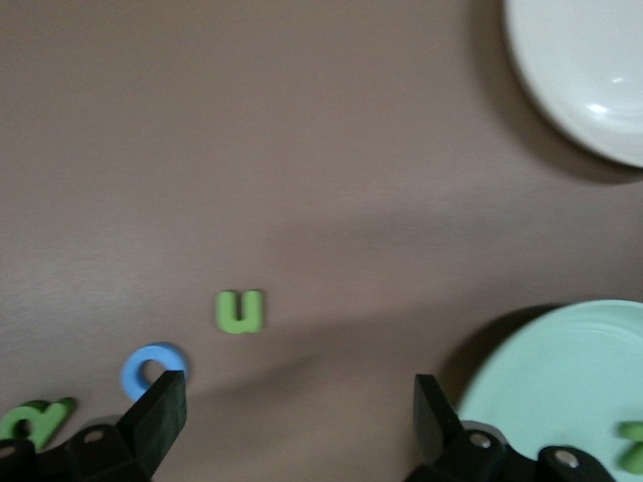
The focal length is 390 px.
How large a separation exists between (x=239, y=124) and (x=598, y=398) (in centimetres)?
28.3

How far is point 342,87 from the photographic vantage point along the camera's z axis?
24.4cm

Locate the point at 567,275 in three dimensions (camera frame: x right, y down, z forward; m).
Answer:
(0.161, 0.020, 0.256)

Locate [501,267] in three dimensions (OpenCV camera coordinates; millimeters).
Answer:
(115, 14, 251)

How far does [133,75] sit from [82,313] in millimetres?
142

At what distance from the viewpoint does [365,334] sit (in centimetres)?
23.8

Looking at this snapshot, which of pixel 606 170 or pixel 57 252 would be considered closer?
pixel 57 252

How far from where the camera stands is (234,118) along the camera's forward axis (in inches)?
9.24

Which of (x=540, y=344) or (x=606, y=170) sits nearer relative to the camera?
(x=540, y=344)

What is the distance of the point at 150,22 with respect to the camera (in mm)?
231

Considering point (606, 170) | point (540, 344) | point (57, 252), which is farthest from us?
point (606, 170)

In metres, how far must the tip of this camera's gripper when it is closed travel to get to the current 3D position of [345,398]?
0.081

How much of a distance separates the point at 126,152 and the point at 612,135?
0.997 feet

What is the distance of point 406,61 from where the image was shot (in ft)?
0.819

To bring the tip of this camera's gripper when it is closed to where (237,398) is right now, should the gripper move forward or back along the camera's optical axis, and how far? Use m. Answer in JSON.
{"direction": "forward", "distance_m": 0.064}

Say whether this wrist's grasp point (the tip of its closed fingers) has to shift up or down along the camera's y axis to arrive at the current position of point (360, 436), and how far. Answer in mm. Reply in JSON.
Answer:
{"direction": "down", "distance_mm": 54}

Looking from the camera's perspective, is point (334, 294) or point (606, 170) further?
point (606, 170)

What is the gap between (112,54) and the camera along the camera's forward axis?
0.227 m

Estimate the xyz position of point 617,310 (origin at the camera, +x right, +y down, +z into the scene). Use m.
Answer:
(0.174, 0.039, 0.229)

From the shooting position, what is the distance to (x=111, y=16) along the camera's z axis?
228mm

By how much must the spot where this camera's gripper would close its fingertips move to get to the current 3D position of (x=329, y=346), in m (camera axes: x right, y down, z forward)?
(0.013, -0.001, 0.071)

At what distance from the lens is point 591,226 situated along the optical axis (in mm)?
260

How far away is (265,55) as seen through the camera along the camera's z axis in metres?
0.239

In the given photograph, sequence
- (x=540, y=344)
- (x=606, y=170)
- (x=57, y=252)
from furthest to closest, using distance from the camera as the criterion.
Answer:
(x=606, y=170)
(x=540, y=344)
(x=57, y=252)

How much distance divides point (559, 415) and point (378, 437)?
0.115 metres

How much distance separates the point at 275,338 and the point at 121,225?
11.2 centimetres

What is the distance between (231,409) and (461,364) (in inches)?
5.65
